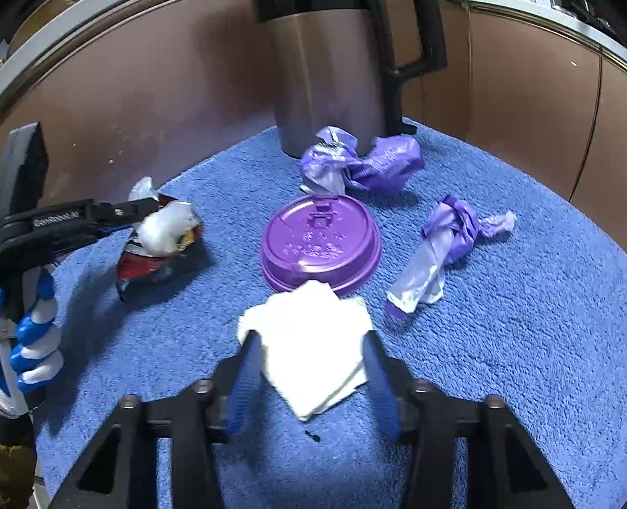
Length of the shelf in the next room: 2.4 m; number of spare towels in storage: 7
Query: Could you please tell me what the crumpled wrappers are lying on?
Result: On a blue cloth
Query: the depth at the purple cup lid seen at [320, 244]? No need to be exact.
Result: The depth is 156 mm.
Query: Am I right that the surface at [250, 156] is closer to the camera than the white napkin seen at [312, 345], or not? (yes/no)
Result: no
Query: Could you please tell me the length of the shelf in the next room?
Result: 2.4 m
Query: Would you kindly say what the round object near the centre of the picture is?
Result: It is a purple plastic cup lid.
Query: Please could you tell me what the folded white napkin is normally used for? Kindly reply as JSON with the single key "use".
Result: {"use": "wiping hands, mouths or spills"}
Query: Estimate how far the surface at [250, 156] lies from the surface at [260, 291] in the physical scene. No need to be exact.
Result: Estimated: 214 mm.
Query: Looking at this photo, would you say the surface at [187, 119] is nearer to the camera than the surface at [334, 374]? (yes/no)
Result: no
